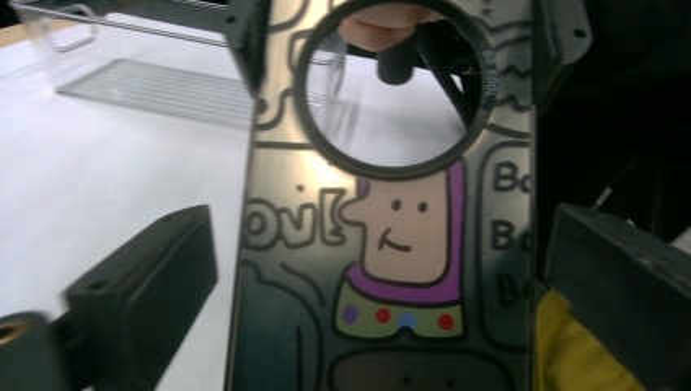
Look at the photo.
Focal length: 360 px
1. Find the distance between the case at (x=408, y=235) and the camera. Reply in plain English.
The depth is 9.3 cm.
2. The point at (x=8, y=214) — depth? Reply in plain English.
Roughly 20.9 cm from the viewpoint.
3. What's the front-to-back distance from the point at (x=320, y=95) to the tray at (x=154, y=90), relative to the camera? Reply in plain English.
It's 5.3 cm deeper.
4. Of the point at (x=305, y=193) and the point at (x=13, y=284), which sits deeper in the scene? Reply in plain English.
Probably the point at (x=13, y=284).
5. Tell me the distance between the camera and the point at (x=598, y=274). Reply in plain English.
About 7.1 cm from the camera.
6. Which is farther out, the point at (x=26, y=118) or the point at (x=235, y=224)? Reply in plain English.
The point at (x=26, y=118) is further away.
